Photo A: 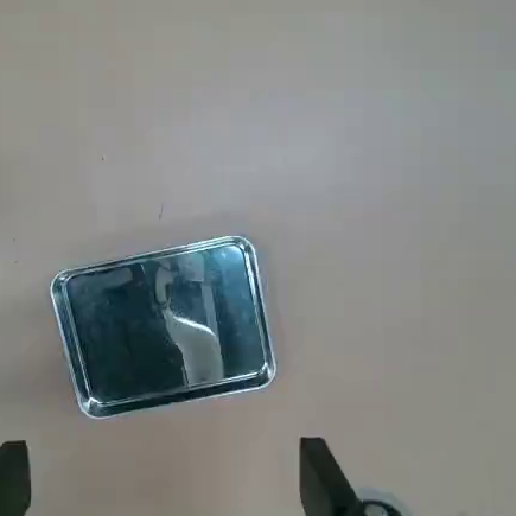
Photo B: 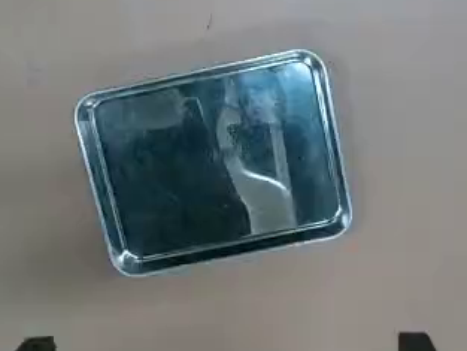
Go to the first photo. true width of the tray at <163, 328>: 27 centimetres.
